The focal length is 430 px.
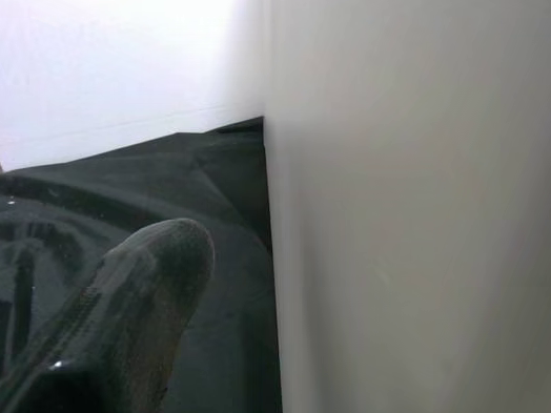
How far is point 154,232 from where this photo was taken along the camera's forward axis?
8.6cm

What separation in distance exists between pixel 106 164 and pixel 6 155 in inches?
4.55

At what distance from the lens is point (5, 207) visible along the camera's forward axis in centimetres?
43.1

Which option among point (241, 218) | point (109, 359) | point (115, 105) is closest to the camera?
point (109, 359)

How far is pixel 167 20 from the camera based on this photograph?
0.50 meters

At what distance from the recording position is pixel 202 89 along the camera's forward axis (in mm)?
555

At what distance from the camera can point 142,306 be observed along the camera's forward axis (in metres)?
0.07

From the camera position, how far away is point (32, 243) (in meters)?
0.39

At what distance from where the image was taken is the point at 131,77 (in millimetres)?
514

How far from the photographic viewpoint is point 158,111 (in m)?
0.55

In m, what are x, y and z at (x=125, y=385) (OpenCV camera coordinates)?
(-0.022, 0.027, 0.065)

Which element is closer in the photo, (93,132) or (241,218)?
(241,218)

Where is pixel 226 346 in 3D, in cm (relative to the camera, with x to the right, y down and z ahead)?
(-3.3, 9.4, 28.9)

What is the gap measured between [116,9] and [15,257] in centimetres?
28.1

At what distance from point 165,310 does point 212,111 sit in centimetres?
52.3

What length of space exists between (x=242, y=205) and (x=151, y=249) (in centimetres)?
35.4

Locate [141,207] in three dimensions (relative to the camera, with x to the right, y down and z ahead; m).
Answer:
(-0.131, 0.001, 0.426)

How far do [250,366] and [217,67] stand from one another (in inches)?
15.58

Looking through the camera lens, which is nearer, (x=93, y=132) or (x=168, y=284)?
(x=168, y=284)

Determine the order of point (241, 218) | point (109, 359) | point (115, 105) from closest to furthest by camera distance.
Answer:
point (109, 359) → point (241, 218) → point (115, 105)

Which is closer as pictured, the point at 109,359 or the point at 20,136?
the point at 109,359

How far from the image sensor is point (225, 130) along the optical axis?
0.56m

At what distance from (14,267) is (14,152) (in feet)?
0.62
